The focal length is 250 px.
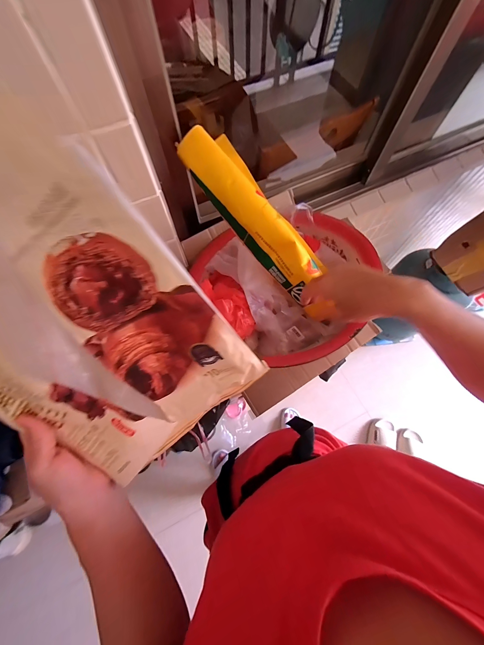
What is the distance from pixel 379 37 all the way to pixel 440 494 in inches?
61.57

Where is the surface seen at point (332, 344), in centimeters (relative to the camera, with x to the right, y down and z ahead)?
(13.9, 3.4, 38.0)

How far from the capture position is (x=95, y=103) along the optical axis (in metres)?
0.250

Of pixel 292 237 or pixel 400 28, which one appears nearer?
pixel 292 237

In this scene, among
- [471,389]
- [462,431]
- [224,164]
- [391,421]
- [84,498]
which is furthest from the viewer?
[391,421]

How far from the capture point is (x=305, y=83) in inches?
71.12

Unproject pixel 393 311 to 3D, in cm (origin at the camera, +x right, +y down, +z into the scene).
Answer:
(16.8, -1.3, 27.5)

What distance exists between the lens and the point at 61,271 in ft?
0.646

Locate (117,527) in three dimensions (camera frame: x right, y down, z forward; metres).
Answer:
(-0.138, 0.229, 0.276)

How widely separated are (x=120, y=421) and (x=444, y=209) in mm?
1261

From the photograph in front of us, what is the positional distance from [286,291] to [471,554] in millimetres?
384

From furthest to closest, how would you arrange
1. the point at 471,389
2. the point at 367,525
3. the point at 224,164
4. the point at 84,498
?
the point at 224,164, the point at 471,389, the point at 84,498, the point at 367,525

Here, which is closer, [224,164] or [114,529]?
[114,529]

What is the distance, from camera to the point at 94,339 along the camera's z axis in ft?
0.740

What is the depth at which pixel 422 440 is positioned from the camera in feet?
3.784

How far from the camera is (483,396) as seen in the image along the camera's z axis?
0.949ft

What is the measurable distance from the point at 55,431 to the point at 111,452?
0.205ft

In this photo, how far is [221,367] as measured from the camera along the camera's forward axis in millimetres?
246

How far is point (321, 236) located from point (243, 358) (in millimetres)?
401

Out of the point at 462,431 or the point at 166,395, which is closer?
the point at 166,395

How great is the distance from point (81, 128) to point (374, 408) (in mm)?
1428

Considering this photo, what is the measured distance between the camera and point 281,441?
444mm

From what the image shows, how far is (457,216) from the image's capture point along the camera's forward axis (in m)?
1.014
